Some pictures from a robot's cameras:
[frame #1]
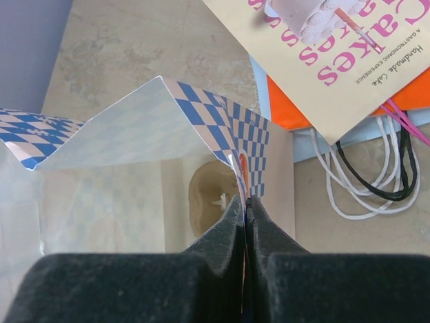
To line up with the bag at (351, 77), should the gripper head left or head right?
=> right
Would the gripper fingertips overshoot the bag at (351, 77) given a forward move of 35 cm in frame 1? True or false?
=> true
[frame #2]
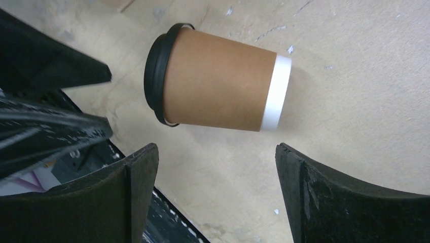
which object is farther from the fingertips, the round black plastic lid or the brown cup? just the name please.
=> the round black plastic lid
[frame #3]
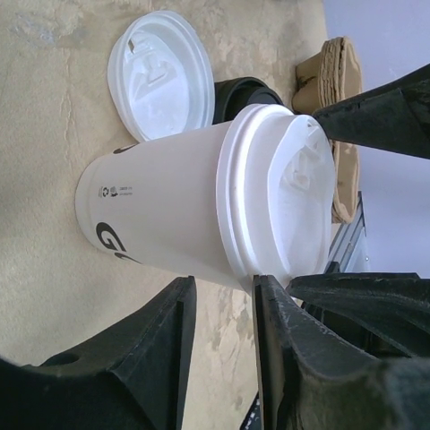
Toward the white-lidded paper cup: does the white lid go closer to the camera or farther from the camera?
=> closer
